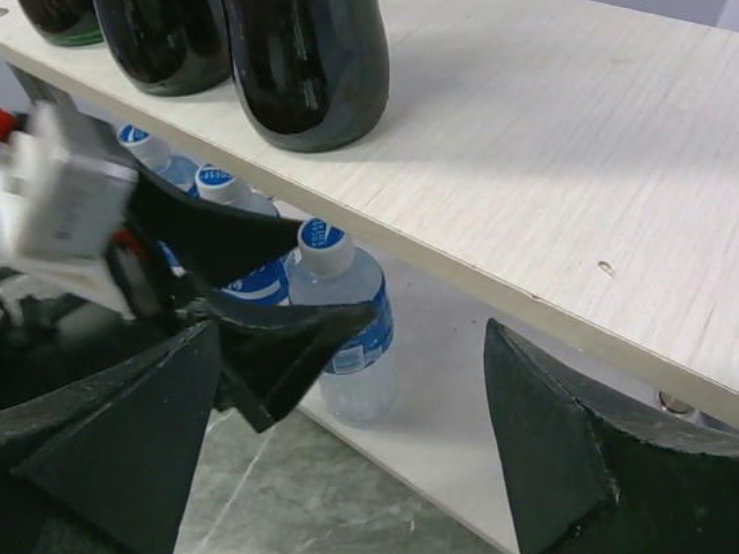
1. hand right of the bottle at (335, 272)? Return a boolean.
True
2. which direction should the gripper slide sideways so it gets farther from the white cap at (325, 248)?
Right.
